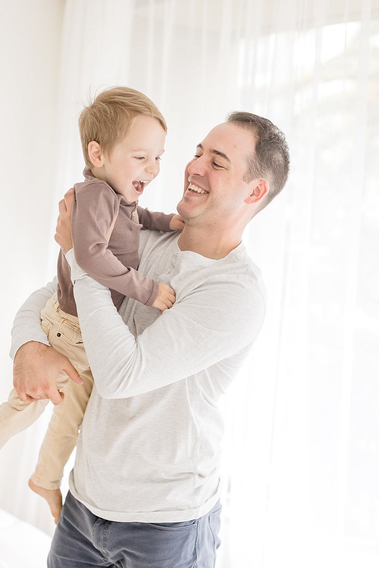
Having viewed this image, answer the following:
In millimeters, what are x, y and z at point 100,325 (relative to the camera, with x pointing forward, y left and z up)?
(1064, 201, -94)

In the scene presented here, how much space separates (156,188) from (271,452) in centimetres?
135

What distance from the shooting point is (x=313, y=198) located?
195cm

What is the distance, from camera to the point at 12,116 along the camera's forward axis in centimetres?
255

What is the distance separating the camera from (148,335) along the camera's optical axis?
3.55ft

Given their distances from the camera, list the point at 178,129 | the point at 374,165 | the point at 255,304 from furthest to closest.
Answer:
the point at 178,129 → the point at 374,165 → the point at 255,304

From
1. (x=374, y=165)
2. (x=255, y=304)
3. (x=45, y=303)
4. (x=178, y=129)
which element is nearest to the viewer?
(x=255, y=304)

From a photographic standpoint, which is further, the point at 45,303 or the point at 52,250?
the point at 52,250

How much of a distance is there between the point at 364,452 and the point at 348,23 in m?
1.72

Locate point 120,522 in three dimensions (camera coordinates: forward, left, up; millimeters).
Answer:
(1204, 178, -613)

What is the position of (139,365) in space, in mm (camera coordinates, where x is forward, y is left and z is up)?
(1039, 110, -180)

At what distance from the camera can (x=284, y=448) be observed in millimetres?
1958

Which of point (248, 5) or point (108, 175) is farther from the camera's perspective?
point (248, 5)

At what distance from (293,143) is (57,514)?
5.48 ft

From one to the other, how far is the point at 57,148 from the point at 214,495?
6.91 feet

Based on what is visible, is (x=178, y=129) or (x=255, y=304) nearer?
(x=255, y=304)

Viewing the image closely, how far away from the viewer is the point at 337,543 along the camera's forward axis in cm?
185

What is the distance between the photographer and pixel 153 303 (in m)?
1.18

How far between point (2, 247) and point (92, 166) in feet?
4.73

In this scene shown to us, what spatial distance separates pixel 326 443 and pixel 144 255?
110cm

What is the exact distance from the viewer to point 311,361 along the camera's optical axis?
6.31ft

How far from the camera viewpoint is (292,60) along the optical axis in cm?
198

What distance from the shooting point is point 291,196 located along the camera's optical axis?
2.00 metres
